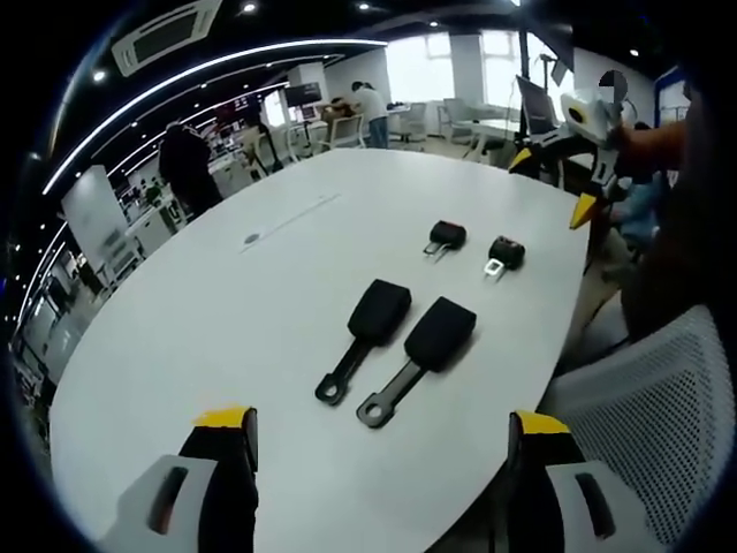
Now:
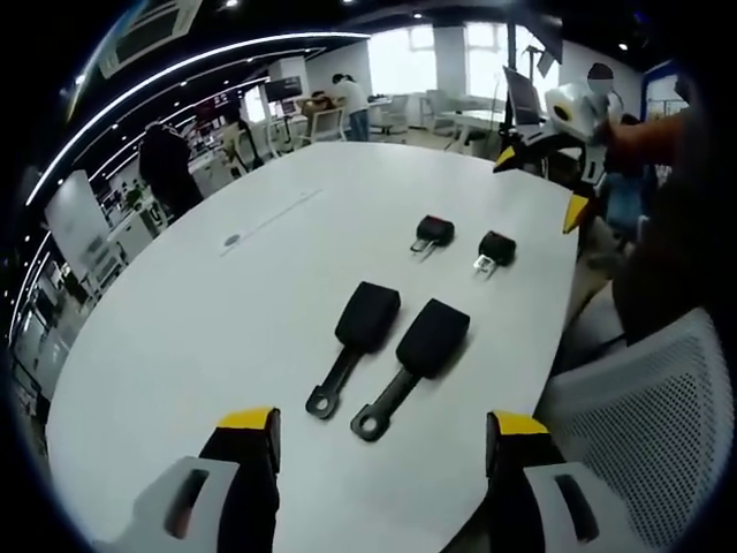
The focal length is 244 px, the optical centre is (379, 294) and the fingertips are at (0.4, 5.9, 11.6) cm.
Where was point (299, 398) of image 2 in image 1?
[310, 385]
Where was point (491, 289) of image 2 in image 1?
[500, 292]
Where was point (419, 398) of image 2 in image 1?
[425, 389]
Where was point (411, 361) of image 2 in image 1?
[418, 354]
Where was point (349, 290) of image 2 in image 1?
[363, 287]
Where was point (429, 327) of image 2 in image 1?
[436, 323]
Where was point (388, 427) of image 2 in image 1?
[393, 416]
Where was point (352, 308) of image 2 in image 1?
[365, 303]
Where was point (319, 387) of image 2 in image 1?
[329, 375]
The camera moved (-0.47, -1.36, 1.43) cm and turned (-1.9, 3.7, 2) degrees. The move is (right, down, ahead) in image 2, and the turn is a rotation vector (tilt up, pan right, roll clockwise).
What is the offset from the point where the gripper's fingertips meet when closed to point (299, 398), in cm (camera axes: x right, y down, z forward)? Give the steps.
Match in image 1: (310, 385)
Lens distortion: too large to triangulate
Depth ≈ 22.4 cm
Right of the camera ≈ -8.1 cm
Down from the camera ≈ 10.6 cm
From the fingertips = (right, down, depth) − fingertips = (-8.1, 10.6, 22.4) − (0.4, 5.9, 11.6) = (-8.5, 4.7, 10.8) cm
Between the fingers? no
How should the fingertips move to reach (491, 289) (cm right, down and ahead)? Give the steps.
Match in image 1: (500, 292)
Lens distortion: too large to triangulate
Depth ≈ 28.9 cm
Right of the camera ≈ 14.2 cm
Down from the camera ≈ -0.6 cm
From the fingertips = (right, down, depth) − fingertips = (14.2, -0.6, 28.9) − (0.4, 5.9, 11.6) = (13.8, -6.5, 17.3) cm
Between the fingers? no
